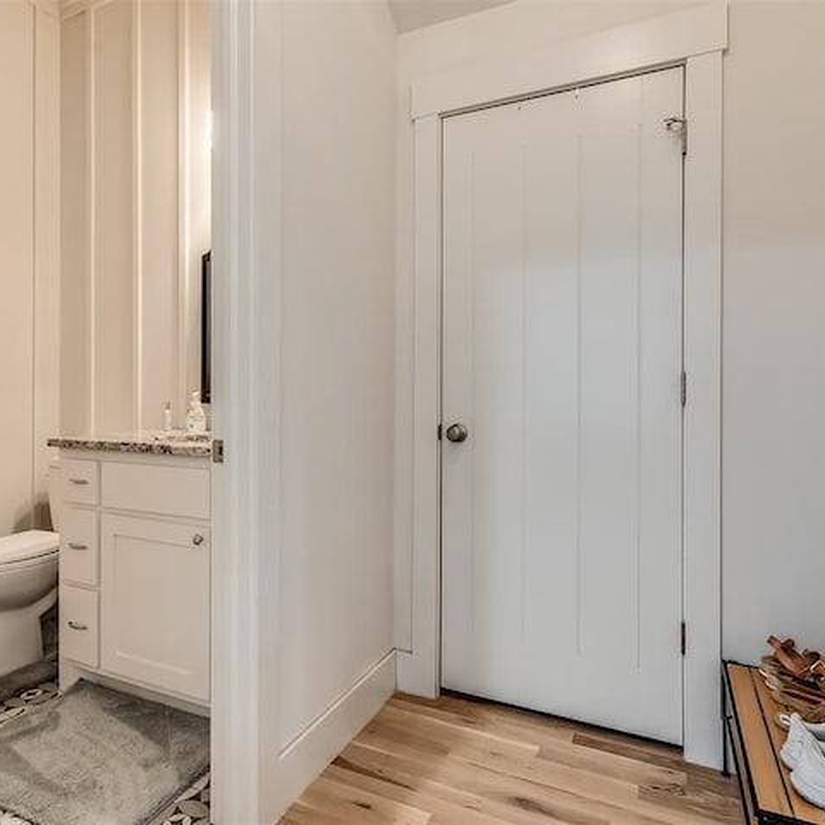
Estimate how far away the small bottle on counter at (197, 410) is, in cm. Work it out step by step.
Edge pixels: (196, 391), (196, 434)
Actual span ~ 17.8 cm
Apparent span = 434 - 391 = 43 px
Focal length ~ 550 px
Depth = focal length * actual span / apparent span = 550 * 17.8 / 43 = 227.7 cm
